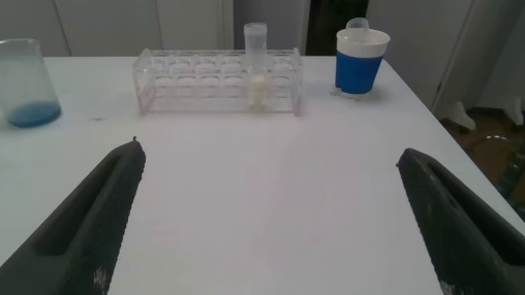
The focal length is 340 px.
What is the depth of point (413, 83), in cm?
159.3
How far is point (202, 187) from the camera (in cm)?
37.4
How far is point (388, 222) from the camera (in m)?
0.33
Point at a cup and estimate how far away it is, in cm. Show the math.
Location: (362, 41)
Opposite edges: (337, 50), (379, 65)
Apparent size = √((379 − 337)² + (65 − 50)²) = 45 px
Physical size ≈ 6.7 cm
Depth = focal length × physical size / apparent size = 340 × 6.7 / 45 = 50.6 cm
